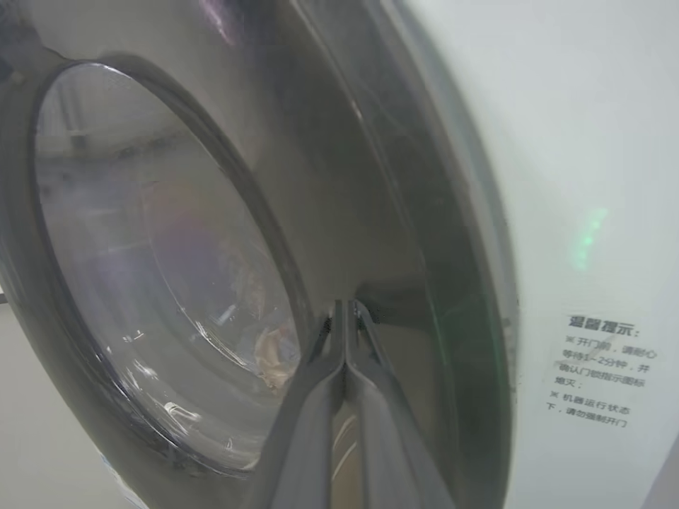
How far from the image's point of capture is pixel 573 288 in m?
0.12

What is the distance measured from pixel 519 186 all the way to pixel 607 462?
0.370 ft

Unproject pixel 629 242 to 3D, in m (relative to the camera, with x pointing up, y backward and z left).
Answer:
(0.004, -0.103, -0.087)

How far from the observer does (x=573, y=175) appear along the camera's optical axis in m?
0.10

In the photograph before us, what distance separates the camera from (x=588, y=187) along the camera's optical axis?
0.337 feet

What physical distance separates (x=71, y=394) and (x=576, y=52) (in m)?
0.45

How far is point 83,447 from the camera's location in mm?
655

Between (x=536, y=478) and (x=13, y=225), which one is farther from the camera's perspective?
(x=13, y=225)

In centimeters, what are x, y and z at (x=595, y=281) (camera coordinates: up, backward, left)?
(-0.9, -11.1, -8.3)

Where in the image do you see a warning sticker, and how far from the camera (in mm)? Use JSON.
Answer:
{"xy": [604, 371], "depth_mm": 119}

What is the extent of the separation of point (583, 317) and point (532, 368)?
0.094 feet

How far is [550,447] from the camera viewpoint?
0.14m

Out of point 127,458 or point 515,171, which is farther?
point 127,458

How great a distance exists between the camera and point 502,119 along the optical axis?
0.11m

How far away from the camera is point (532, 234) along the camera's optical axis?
115 mm

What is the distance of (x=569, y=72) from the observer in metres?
0.10

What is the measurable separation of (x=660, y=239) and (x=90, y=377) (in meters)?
0.43

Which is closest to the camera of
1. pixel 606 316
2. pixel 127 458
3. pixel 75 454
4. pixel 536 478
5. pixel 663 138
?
pixel 663 138
